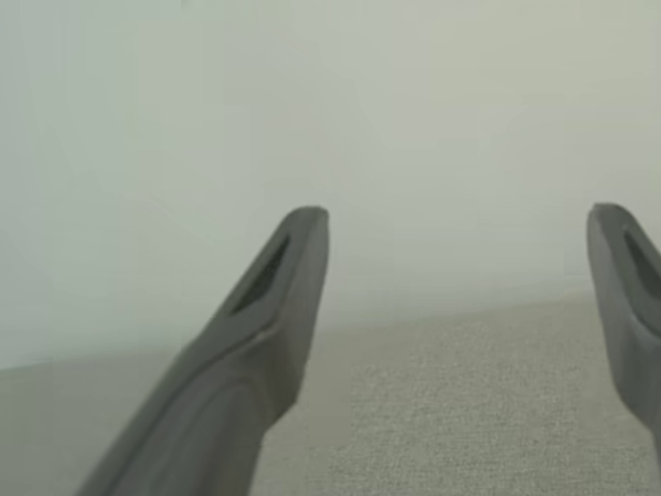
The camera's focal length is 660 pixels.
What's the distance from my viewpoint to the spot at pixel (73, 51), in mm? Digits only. 566
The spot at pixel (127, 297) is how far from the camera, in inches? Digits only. 26.8
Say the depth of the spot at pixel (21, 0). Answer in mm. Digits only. 561
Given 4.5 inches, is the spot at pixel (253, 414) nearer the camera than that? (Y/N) Y.
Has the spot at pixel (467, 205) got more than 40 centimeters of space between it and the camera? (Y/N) Y.
